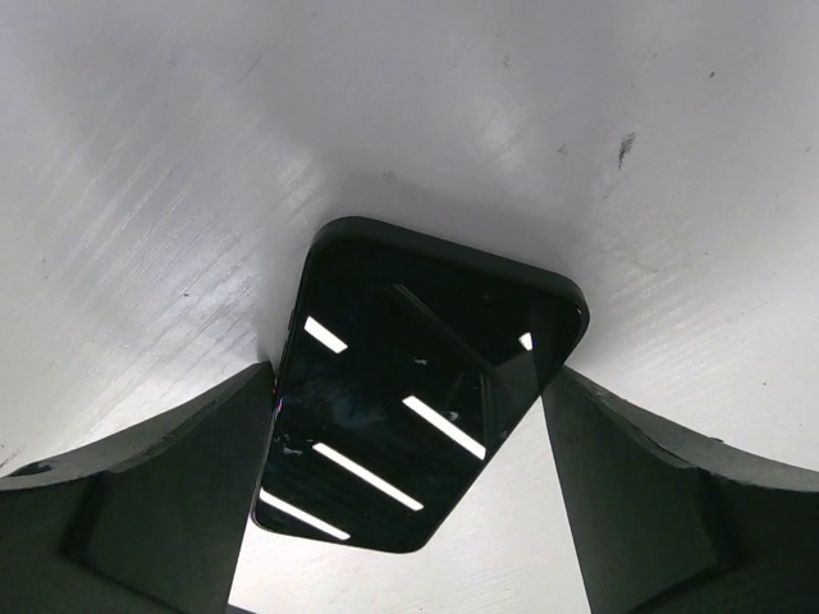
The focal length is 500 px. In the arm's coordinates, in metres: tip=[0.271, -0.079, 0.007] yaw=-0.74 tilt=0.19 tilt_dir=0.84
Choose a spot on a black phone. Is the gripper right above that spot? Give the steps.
Black phone: pixel (428, 342)
Where the gripper would land: (407, 372)
Gap right in the image ≈ 0.006 m
Gap up in the image ≈ 0.022 m
Image right, in the arm's axes = (cos(yaw), sin(yaw)) = (cos(-0.74), sin(-0.74)) = (0.738, -0.674)
Image up, in the arm's axes = (-sin(yaw), cos(yaw)) = (0.674, 0.738)
Move = gap right × image right + gap up × image up = 0.006 × (0.738, -0.674) + 0.022 × (0.674, 0.738) = (0.019, 0.012) m
Target = tip + move = (0.271, -0.079) + (0.019, 0.012) = (0.290, -0.067) m
Distance to move = √(0.019² + 0.012²) = 0.022 m
Lined up (within 0.02 m)? 0.022 ≥ 0.02, so no
